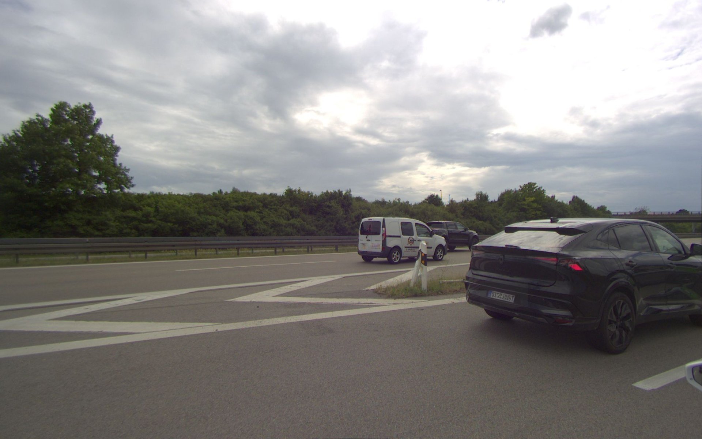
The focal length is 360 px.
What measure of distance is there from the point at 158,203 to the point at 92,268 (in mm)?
25240

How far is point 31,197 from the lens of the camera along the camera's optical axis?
2792 centimetres

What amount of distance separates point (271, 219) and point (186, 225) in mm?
8462

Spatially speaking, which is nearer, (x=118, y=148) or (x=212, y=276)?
(x=212, y=276)

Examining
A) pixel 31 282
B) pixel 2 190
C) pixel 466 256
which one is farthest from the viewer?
pixel 2 190

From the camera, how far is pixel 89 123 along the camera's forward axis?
30.9 metres

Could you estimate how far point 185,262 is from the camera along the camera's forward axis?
504 inches

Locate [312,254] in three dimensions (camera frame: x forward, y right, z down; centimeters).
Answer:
(1677, -190, 144)

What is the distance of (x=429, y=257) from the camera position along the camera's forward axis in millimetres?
4190

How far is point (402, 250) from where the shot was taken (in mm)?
14312

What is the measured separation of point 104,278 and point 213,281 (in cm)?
276

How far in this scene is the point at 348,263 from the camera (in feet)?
41.8

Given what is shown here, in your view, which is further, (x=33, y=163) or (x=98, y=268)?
(x=33, y=163)

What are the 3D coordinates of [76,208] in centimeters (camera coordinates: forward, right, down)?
(2996, -2305, -111)

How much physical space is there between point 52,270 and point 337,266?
8.30 m

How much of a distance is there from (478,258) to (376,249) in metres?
9.60

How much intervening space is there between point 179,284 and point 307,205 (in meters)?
39.2

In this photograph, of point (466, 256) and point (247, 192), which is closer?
point (466, 256)

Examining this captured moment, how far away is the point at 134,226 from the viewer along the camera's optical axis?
3271 cm

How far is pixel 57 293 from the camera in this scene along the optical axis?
7.06 metres

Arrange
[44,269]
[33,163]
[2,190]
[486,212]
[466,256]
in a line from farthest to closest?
[486,212], [33,163], [2,190], [44,269], [466,256]

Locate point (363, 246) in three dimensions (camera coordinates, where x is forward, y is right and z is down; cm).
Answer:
(1325, 38, 85)

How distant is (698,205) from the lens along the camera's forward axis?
25.2 meters
